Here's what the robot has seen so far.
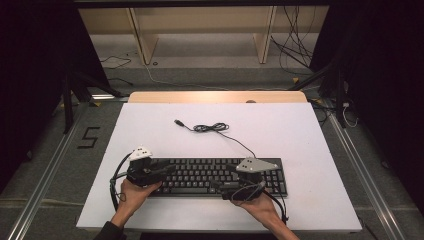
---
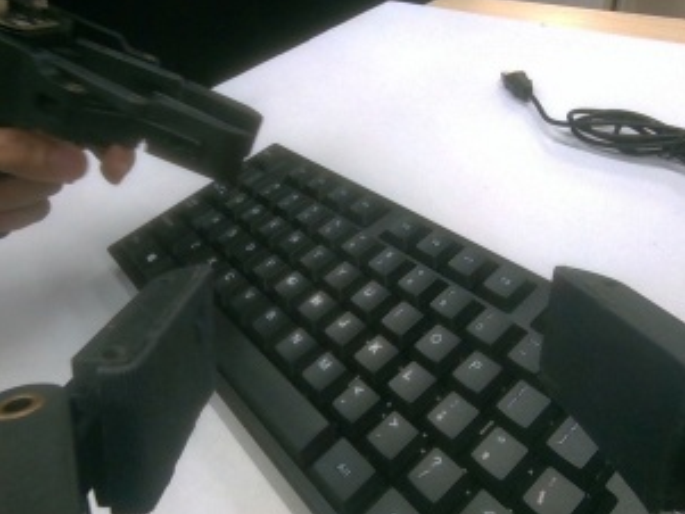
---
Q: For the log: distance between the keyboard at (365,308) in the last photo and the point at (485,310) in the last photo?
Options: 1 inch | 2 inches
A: 2 inches
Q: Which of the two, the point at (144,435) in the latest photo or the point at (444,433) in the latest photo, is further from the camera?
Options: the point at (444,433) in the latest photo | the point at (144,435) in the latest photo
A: the point at (444,433) in the latest photo
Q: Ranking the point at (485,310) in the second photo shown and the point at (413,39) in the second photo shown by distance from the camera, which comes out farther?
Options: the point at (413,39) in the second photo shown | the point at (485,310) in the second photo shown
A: the point at (413,39) in the second photo shown
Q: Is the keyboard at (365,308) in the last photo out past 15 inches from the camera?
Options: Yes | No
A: No
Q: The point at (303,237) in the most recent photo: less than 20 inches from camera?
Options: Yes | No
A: Yes
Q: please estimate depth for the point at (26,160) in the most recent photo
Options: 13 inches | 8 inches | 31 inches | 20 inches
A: 8 inches
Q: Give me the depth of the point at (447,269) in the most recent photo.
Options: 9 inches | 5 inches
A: 9 inches
